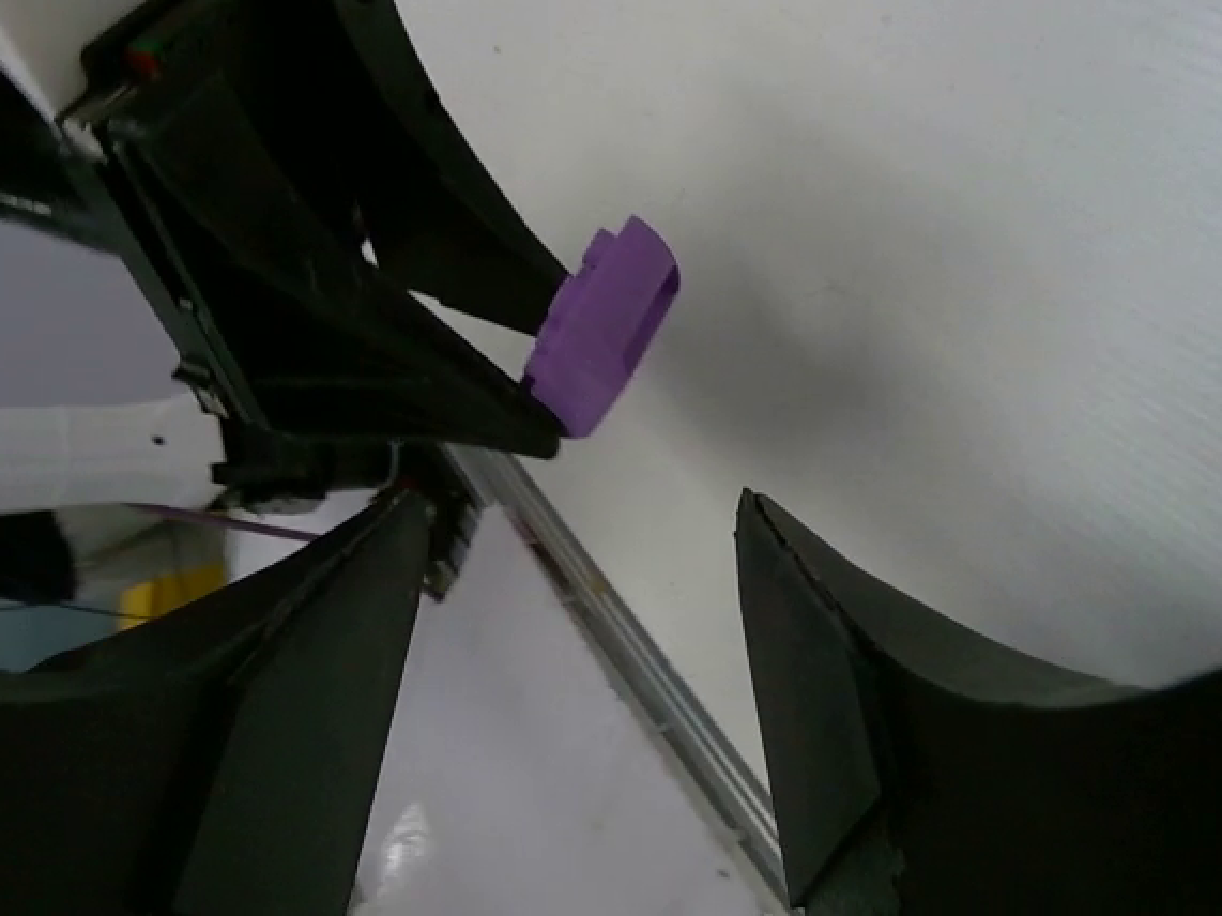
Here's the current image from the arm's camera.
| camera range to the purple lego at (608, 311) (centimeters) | 18.1 |
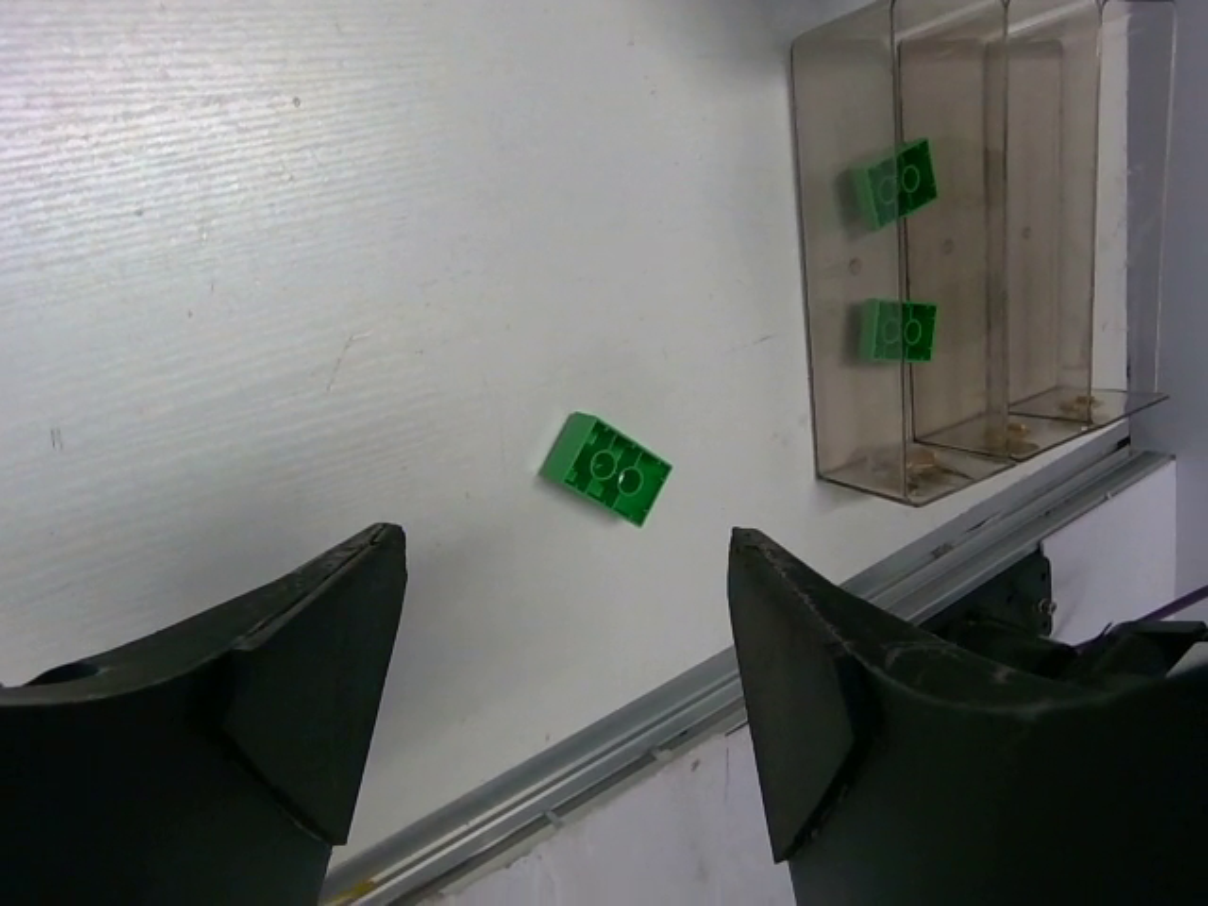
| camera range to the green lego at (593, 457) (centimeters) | 31.3 |
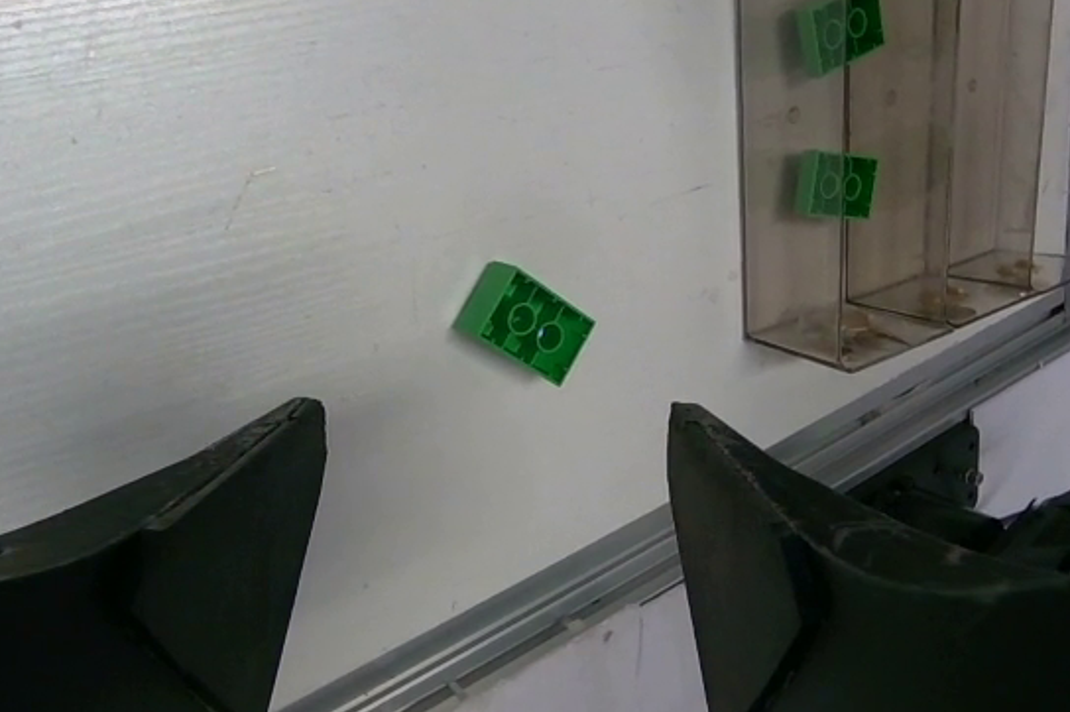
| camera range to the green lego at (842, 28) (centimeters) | 35.5 |
